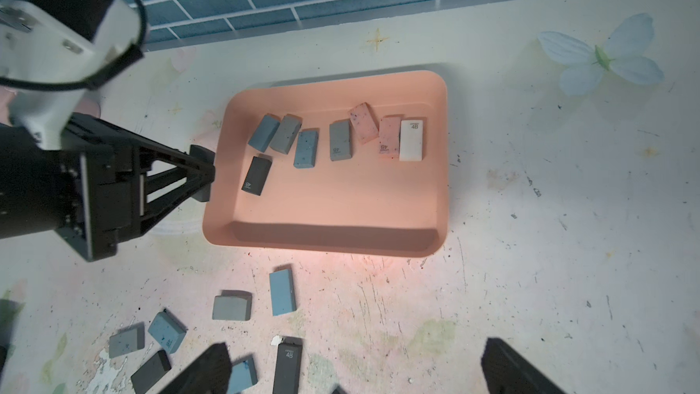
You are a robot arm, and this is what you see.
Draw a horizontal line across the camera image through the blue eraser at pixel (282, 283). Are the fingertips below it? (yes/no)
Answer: Yes
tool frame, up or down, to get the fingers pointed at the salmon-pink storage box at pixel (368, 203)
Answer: Down
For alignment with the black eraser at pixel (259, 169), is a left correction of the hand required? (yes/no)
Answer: Yes
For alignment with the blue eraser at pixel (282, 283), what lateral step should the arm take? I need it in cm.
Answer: Left 7.7 centimetres
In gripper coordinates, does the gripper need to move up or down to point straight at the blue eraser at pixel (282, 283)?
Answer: Down
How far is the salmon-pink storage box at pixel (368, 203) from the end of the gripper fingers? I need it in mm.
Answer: 219 millimetres
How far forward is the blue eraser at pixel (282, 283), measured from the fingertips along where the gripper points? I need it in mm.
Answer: 166 millimetres
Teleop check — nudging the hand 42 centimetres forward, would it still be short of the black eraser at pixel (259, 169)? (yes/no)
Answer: No
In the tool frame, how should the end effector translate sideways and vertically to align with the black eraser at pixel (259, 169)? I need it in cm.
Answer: Left 12.1 centimetres, then down 3.3 centimetres
